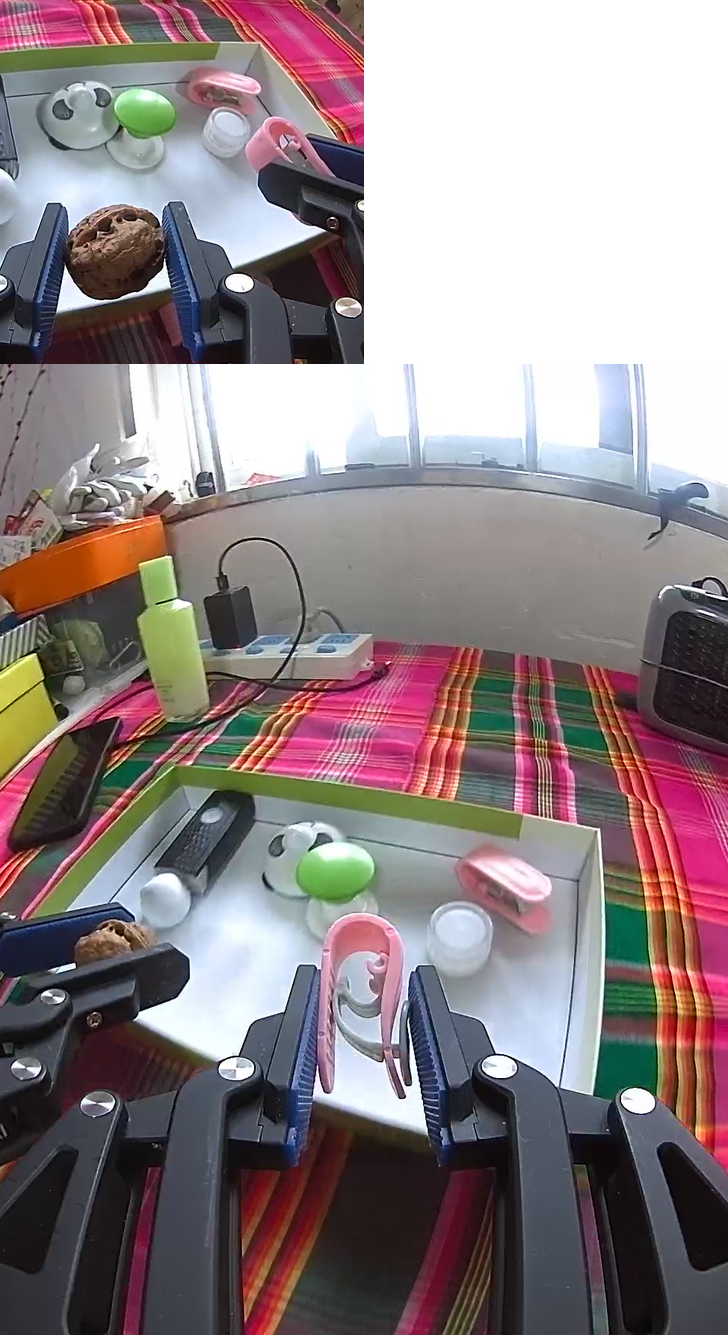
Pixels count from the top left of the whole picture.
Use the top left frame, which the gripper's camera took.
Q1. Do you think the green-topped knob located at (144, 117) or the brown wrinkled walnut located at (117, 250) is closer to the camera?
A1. The brown wrinkled walnut

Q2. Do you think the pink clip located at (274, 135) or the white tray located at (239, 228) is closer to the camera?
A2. The pink clip

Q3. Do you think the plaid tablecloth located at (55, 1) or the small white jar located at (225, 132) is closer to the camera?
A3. The small white jar

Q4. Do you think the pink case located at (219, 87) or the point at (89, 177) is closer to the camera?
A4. The point at (89, 177)

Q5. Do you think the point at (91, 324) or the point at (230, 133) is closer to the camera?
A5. The point at (91, 324)

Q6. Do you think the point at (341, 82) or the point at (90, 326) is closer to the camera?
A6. The point at (90, 326)

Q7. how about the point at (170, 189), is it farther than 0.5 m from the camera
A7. No

